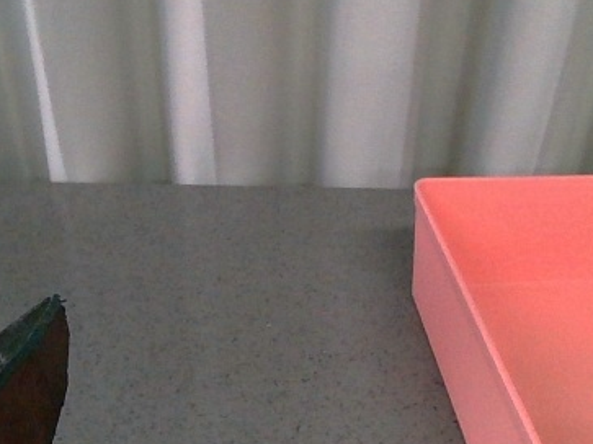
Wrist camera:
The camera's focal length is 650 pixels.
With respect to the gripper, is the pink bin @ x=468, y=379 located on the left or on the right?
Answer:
The answer is right.
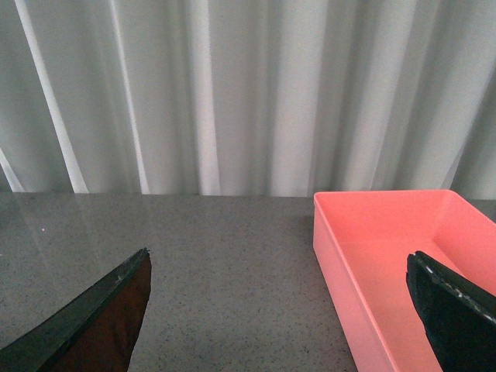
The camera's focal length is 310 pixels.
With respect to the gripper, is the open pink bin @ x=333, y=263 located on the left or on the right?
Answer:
The answer is right.
